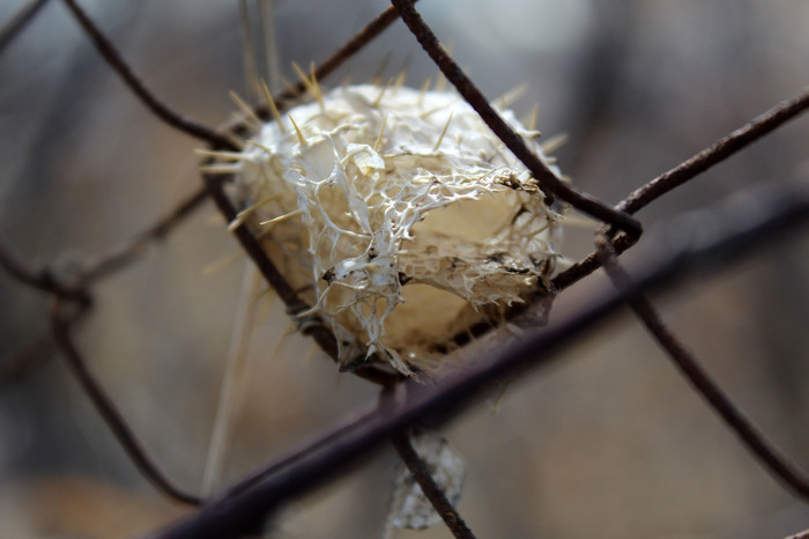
Q1. Looking at the dried fibrous husk, how wide is it?
A1. 4.2 centimetres wide.

Q2. the depth at the dried fibrous husk?
A2. Maybe 12.1 centimetres.

